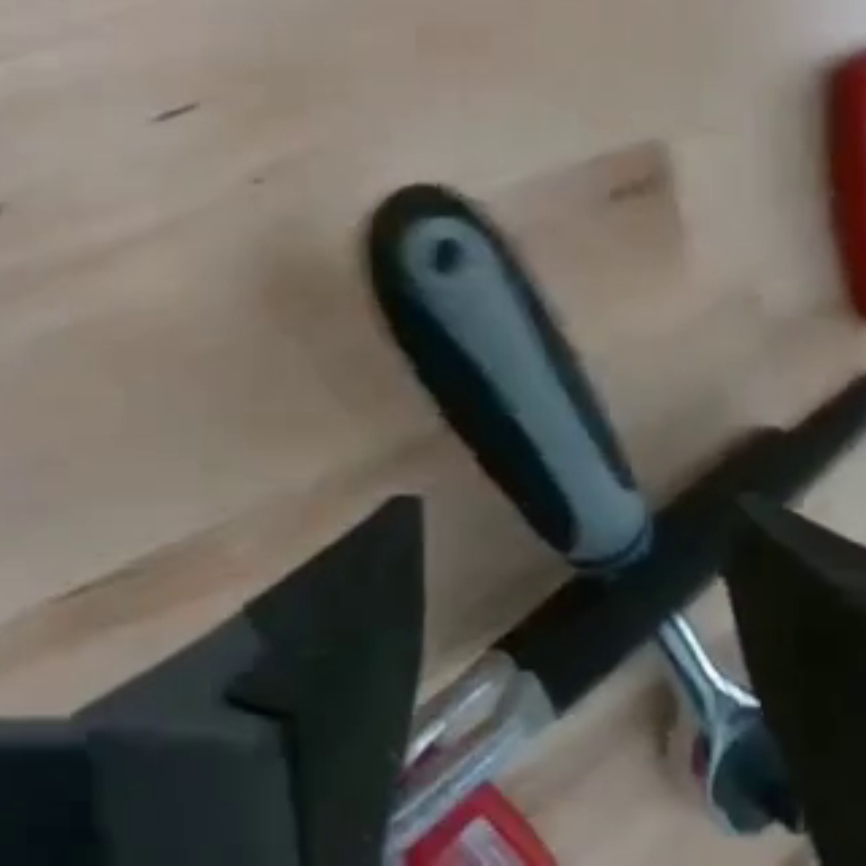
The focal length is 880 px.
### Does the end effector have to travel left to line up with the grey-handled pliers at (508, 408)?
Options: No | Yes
Yes

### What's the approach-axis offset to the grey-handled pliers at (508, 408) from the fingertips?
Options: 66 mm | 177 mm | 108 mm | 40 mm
40 mm

